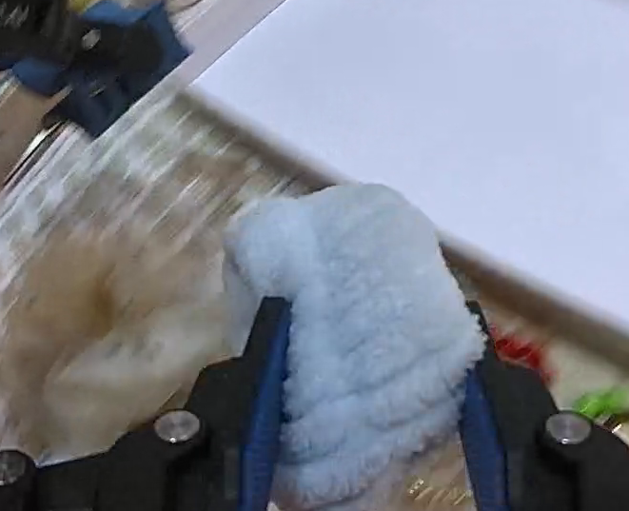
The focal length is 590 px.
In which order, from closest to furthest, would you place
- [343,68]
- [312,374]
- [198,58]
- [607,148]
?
[312,374]
[607,148]
[343,68]
[198,58]

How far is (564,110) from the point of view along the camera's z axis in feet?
0.832

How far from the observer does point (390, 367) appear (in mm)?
104

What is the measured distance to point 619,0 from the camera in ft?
0.906

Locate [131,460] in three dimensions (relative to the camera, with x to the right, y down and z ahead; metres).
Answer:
(-0.026, 0.030, 0.077)

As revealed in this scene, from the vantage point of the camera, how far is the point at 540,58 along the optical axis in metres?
0.274

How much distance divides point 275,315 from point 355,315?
0.61 inches

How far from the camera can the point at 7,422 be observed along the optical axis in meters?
0.267

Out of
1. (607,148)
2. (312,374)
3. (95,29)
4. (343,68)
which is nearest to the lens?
(312,374)

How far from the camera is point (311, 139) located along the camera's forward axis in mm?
296

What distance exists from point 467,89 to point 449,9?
7.0 cm

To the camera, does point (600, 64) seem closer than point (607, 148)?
No

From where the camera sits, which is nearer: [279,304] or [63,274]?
[279,304]

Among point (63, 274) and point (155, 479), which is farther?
point (63, 274)

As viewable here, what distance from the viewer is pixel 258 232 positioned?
0.132 m

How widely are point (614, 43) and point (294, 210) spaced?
231 millimetres

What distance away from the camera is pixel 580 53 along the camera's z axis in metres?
0.267

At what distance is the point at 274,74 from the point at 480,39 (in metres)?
0.122

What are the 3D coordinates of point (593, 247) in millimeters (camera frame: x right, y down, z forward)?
(113, 0, 218)

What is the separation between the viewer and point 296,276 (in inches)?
4.80

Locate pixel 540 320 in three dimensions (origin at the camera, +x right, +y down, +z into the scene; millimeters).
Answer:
(87, 27, 215)

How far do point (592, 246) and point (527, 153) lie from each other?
56 mm
